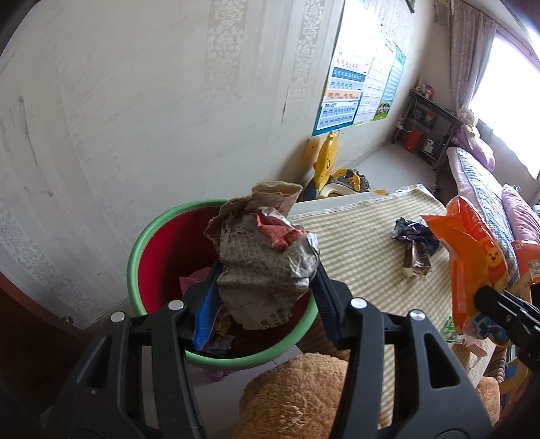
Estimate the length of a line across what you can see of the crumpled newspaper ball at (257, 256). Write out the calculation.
Actual size ~ 5.0 cm
Edges: (223, 265), (317, 243)
Size in pixels = sqrt((317 - 223)**2 + (265 - 243)**2) = 97 px
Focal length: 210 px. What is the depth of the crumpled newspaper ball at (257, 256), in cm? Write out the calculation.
Depth = focal length * actual size / size in pixels = 210 * 5.0 / 97 = 10.8 cm
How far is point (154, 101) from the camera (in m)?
0.279
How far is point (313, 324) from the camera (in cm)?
24.9
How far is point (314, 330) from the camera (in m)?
0.246
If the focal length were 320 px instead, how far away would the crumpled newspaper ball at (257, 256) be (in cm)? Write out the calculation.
Depth = focal length * actual size / size in pixels = 320 * 5.0 / 97 = 16.5 cm
